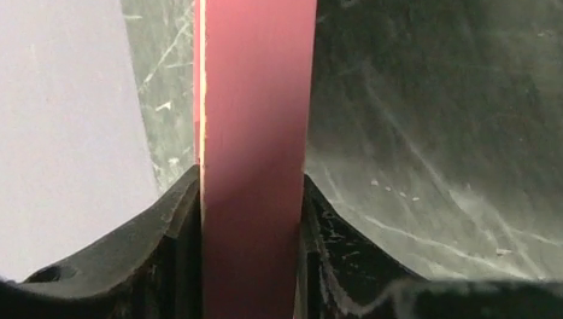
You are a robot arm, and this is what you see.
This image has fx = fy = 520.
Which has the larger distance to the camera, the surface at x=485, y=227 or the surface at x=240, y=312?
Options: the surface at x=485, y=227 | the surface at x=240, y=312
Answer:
the surface at x=485, y=227
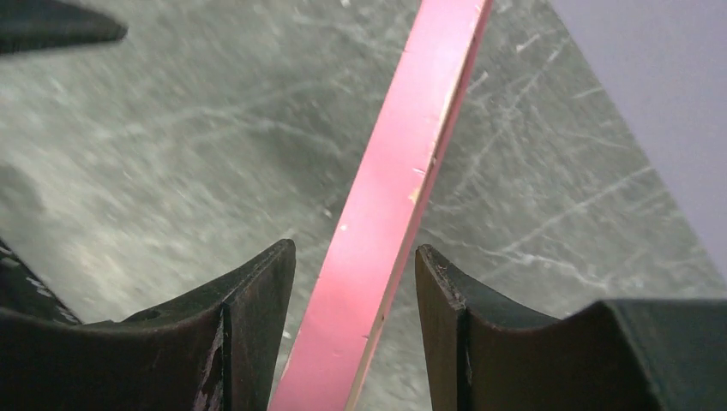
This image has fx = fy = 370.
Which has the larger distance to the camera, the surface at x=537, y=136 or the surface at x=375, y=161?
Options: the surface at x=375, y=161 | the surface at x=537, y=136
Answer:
the surface at x=537, y=136
